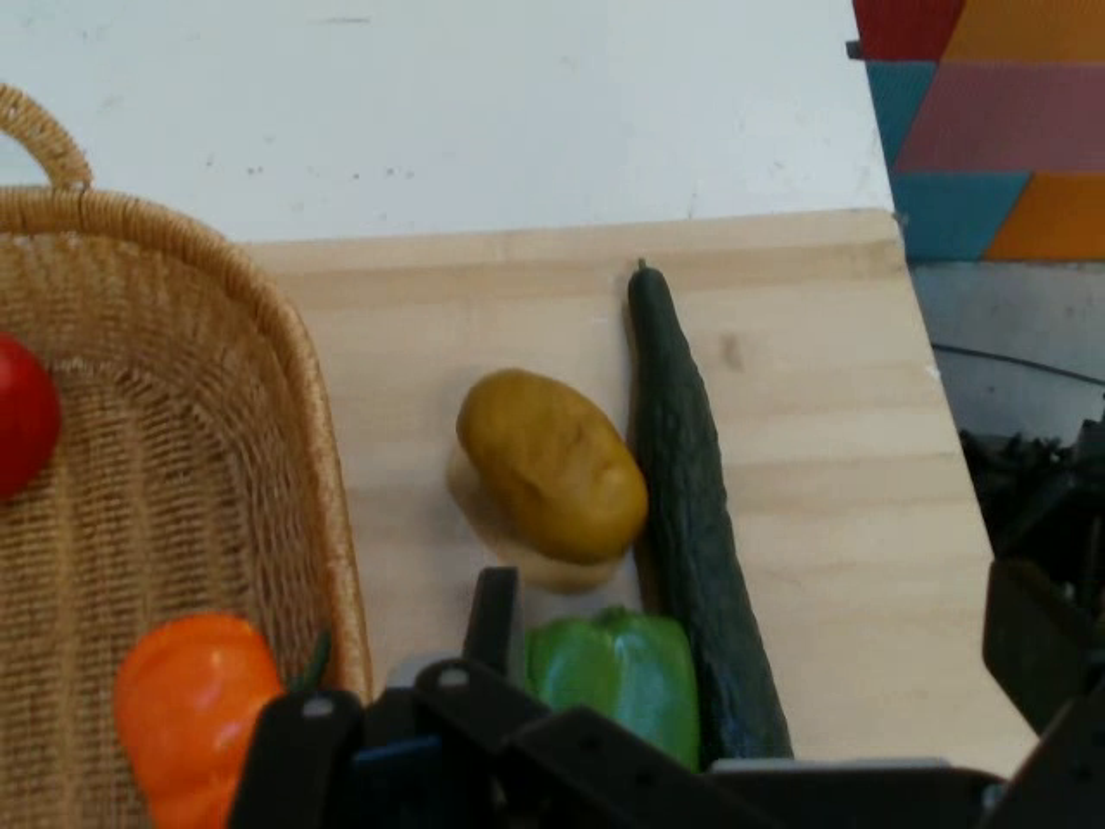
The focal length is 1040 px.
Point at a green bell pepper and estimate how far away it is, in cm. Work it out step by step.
Location: (618, 664)
Endpoints: (535, 630), (697, 701)
Size in pixels = √((697 - 535)² + (701 - 630)²) = 177 px
Real size ≈ 6.0 cm
Distance = focal length · real size / size in pixels = 1040 · 6.0 / 177 = 35.3 cm
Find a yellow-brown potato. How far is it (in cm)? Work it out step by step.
Location: (549, 456)
Endpoints: (490, 375), (620, 554)
Size in pixels = √((620 - 490)² + (554 - 375)²) = 221 px
Real size ≈ 8.7 cm
Distance = focal length · real size / size in pixels = 1040 · 8.7 / 221 = 40.9 cm
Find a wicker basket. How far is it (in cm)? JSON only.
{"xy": [190, 493], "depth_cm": 44.4}
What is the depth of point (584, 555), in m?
0.398
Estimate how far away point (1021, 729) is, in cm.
40.5
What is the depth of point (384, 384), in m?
0.480
